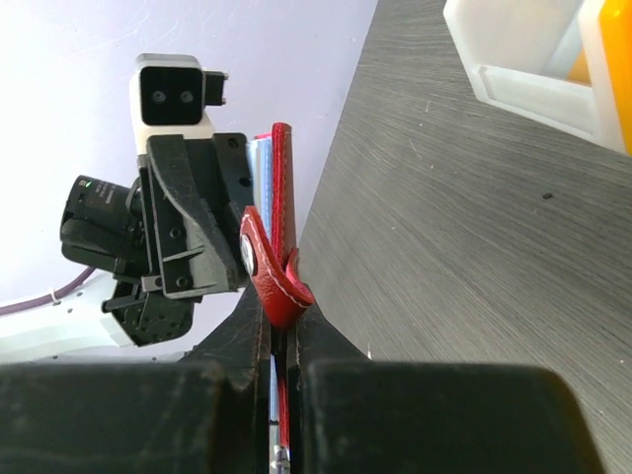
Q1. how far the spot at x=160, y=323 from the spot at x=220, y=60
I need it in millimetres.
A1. Approximately 437mm.

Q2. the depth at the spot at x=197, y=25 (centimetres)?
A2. Somewhere near 61.0cm.

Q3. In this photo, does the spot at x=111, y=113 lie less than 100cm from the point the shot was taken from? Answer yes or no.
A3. Yes

